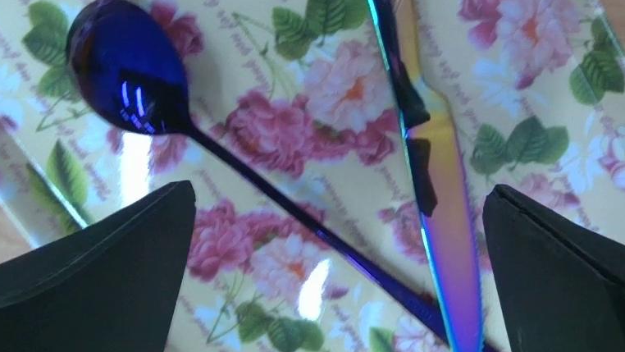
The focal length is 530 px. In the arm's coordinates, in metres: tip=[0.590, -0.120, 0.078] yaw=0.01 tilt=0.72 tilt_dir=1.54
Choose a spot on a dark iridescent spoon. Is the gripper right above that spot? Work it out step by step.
Dark iridescent spoon: at (127, 75)
Going straight down, the gripper lands at: (332, 159)
Gap right in the image ~ -0.068 m
Gap up in the image ~ 0.033 m
Image right, in the arm's axes = (cos(yaw), sin(yaw)) = (cos(0.01), sin(0.01)) = (1.000, 0.010)
Image up, in the arm's axes = (-sin(yaw), cos(yaw)) = (-0.010, 1.000)
Move = gap right * image right + gap up * image up = -0.068 * (1.000, 0.010) + 0.033 * (-0.010, 1.000) = (-0.068, 0.032) m
New position = tip + move = (0.590, -0.120) + (-0.068, 0.032) = (0.522, -0.088) m
Distance to move = sqrt((-0.068)**2 + 0.032**2) = 0.075 m
Lined up (within 0.02 m)? 0.075 >= 0.02, so no
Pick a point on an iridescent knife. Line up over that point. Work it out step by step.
Iridescent knife: at (424, 137)
Going straight down, the gripper lands at: (332, 159)
Gap right in the image ~ 0.032 m
Gap up in the image ~ 0.010 m
Image right, in the arm's axes = (cos(yaw), sin(yaw)) = (cos(0.01), sin(0.01)) = (1.000, 0.010)
Image up, in the arm's axes = (-sin(yaw), cos(yaw)) = (-0.010, 1.000)
Move = gap right * image right + gap up * image up = 0.032 * (1.000, 0.010) + 0.010 * (-0.010, 1.000) = (0.032, 0.010) m
New position = tip + move = (0.590, -0.120) + (0.032, 0.010) = (0.622, -0.110) m
Distance to move = sqrt(0.032**2 + 0.010**2) = 0.034 m
Lined up already (within 0.02 m)? 0.034 >= 0.02, so no
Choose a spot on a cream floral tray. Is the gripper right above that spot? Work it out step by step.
Cream floral tray: at (547, 26)
Going straight down, the gripper lands at: (332, 159)
Gap right in the image ~ 0.077 m
Gap up in the image ~ 0.048 m
Image right, in the arm's axes = (cos(yaw), sin(yaw)) = (cos(0.01), sin(0.01)) = (1.000, 0.010)
Image up, in the arm's axes = (-sin(yaw), cos(yaw)) = (-0.010, 1.000)
Move = gap right * image right + gap up * image up = 0.077 * (1.000, 0.010) + 0.048 * (-0.010, 1.000) = (0.077, 0.049) m
New position = tip + move = (0.590, -0.120) + (0.077, 0.049) = (0.667, -0.071) m
Distance to move = sqrt(0.077**2 + 0.049**2) = 0.091 m
Lined up (within 0.02 m)? 0.091 >= 0.02, so no
